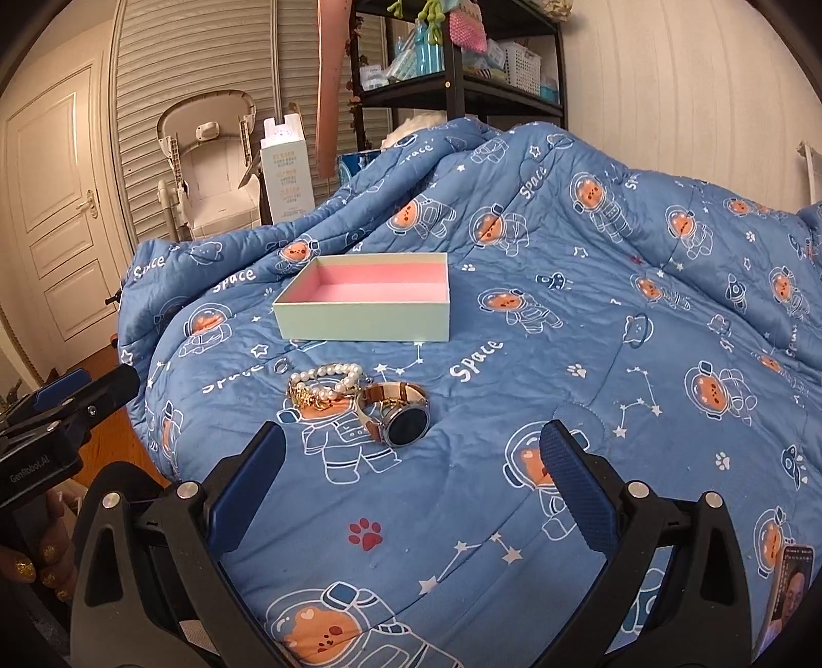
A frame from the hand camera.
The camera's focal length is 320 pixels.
Operator: Is the width of the watch at column 400, row 421 above 8 centimeters?
A. No
B. Yes
Robot: A.
Operator: Please determine how far apart the watch at column 400, row 421 and the blue quilt at column 643, row 309 are.
A. 133.0 centimeters
B. 68.1 centimeters
C. 17.9 centimeters
D. 34.9 centimeters
Robot: D.
Operator: Which lies at the greater depth: the box at column 395, row 279 or the blue quilt at column 643, row 309?
A. the box
B. the blue quilt
Robot: A.
Operator: The watch at column 400, row 421 — depth?
A. 12.9 centimeters
B. 22.7 centimeters
Robot: B.
